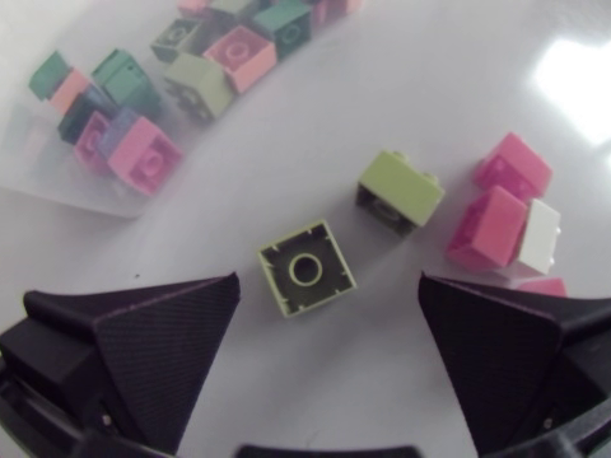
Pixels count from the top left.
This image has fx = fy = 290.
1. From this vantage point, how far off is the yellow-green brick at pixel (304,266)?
Roughly 0.120 metres from the viewpoint.
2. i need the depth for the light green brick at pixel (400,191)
Roughly 0.108 metres from the viewpoint.
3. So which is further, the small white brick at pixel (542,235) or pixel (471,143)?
Pixel (471,143) is farther.
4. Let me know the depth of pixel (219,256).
0.144 metres.
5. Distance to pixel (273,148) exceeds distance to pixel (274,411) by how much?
The gap is 0.028 metres.
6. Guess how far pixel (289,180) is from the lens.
Close to 0.148 metres.
